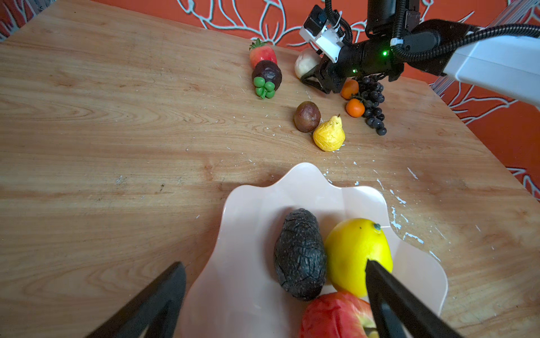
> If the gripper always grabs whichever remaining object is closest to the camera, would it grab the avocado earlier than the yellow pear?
Yes.
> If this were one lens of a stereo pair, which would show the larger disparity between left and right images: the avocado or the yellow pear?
The avocado.
